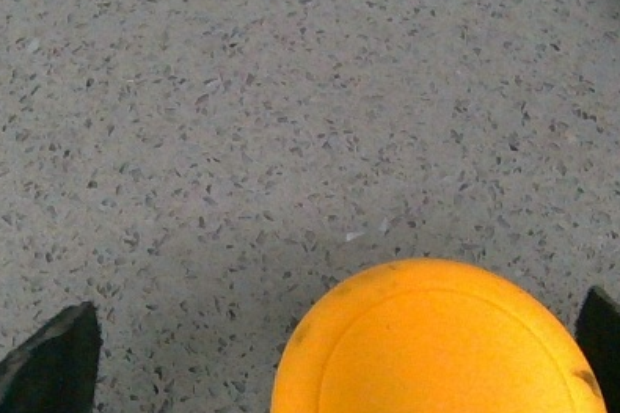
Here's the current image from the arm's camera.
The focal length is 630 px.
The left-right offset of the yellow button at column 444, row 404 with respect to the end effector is 1.1 centimeters right.
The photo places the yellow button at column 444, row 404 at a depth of 7.2 centimeters.
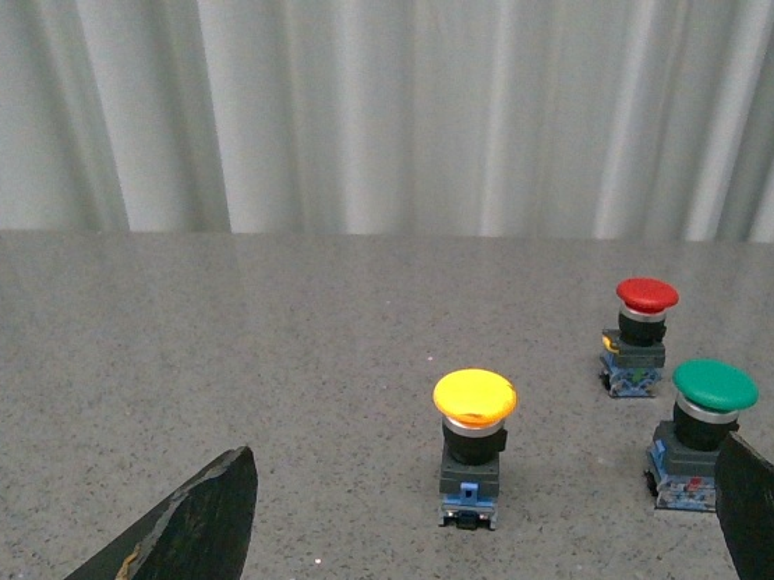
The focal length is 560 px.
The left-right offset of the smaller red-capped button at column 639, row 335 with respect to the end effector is 13.2 centimeters right.
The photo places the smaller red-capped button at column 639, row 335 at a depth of 36.3 centimeters.
